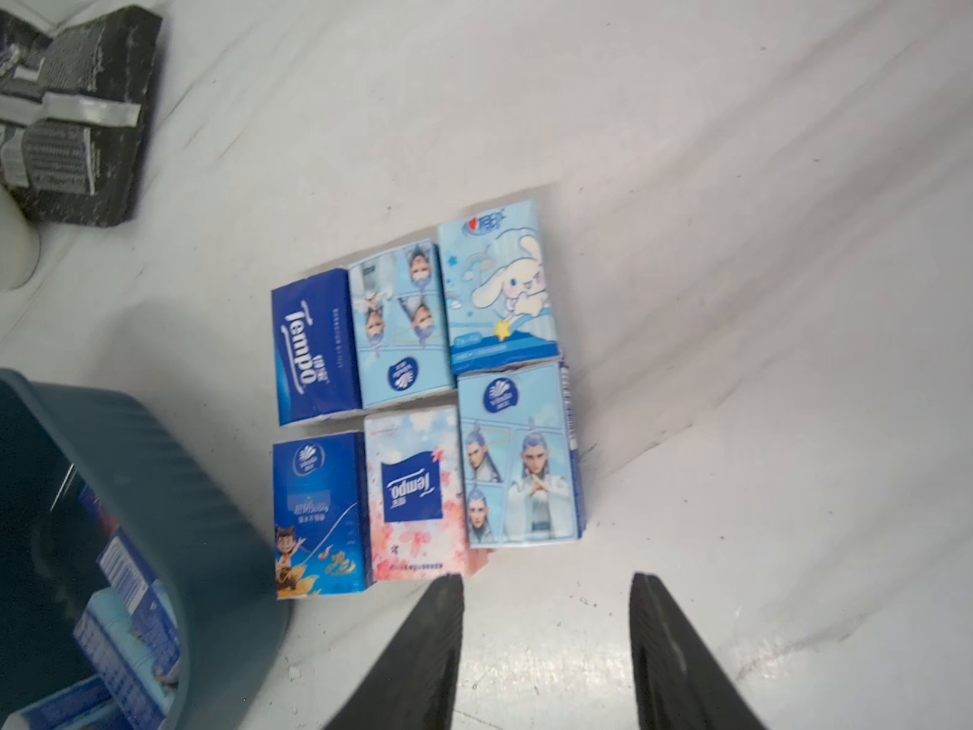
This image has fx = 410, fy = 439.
For the fingertips to be even with the dark teal storage box near (242, 622), the arm must advance 6.3 cm.
The up/down offset of the dark teal storage box near (242, 622) from the tool axis, in the gripper's frame, is 10.7 cm down.
For the fingers to line up with the dark teal storage box near (242, 622), the hand should shift 14.9 cm to the left.
